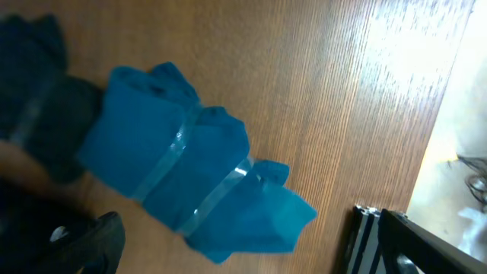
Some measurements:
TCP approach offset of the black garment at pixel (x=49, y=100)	19.0 centimetres
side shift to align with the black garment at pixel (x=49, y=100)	left by 21.4 centimetres
